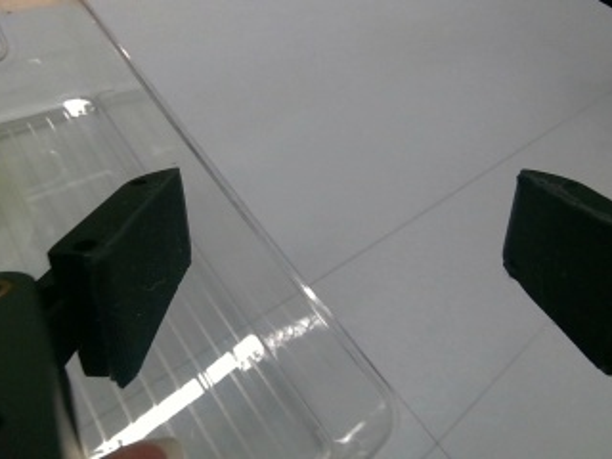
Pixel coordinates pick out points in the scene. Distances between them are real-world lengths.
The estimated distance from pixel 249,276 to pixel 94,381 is 0.079 meters.
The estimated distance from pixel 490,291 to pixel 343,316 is 0.089 meters.
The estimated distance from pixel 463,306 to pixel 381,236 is 0.059 meters.
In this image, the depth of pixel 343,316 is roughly 0.205 meters.
